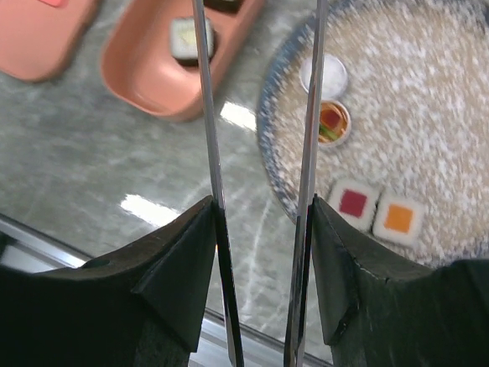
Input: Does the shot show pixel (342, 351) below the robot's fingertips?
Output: Yes.
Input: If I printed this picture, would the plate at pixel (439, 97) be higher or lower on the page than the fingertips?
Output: Higher.
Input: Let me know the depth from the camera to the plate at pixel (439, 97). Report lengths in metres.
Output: 0.316 m.
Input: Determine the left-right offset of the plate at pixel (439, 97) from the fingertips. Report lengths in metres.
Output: Right by 0.162 m.
